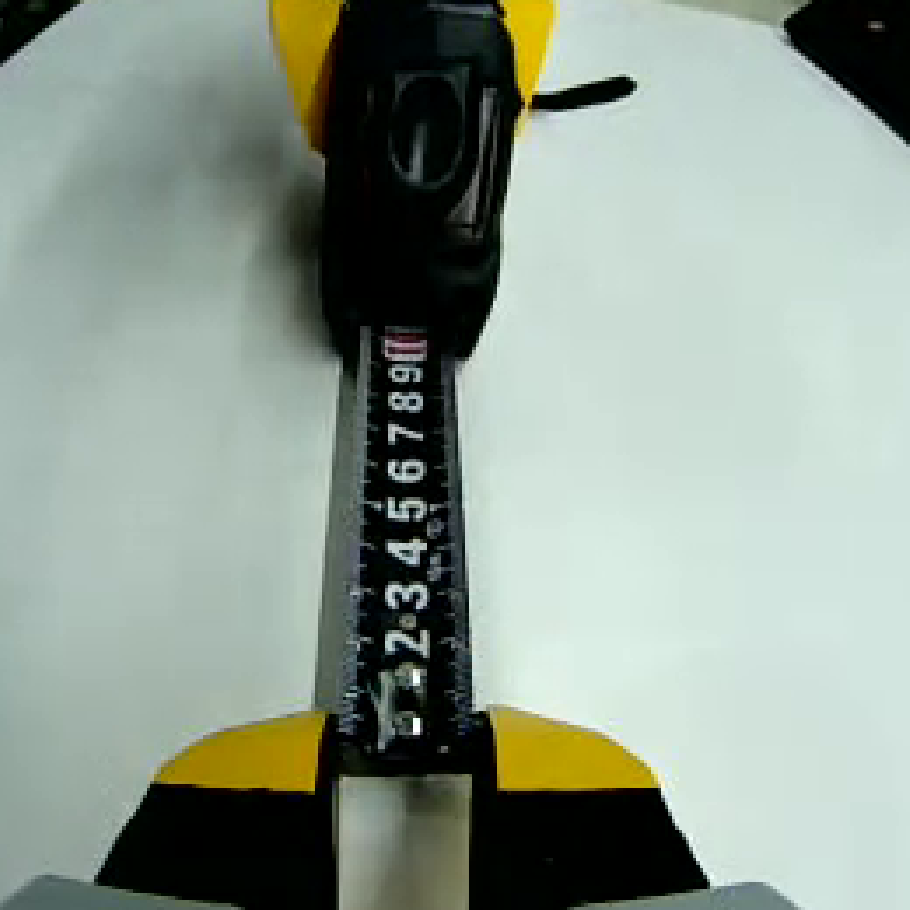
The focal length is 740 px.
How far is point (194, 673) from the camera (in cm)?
13.0
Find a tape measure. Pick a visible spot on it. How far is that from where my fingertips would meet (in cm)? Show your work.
Where the fingertips would meet: at (431, 688), depth ≈ 12.5 cm
Tape measure: at (411, 698), depth ≈ 11.8 cm
Forward = object depth - fingertip depth = 11.8 - 12.5 = -0.7 cm
Right of the fingertips ≈ -0.4 cm
Down from the fingertips ≈ -0.2 cm
Straight-line distance = √(forward² + right² + down²) = √((-0.7)² + (-0.4)² + (-0.2)²) = 0.8 cm
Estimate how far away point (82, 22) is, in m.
0.391
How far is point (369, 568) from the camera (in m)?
0.136
